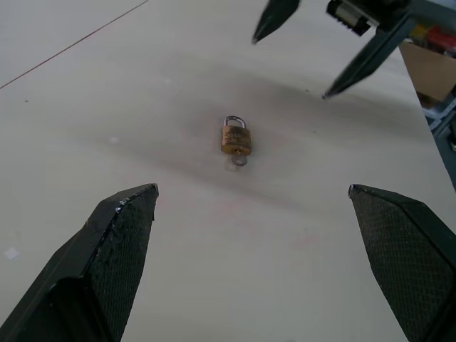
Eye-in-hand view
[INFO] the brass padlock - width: 0.9 in
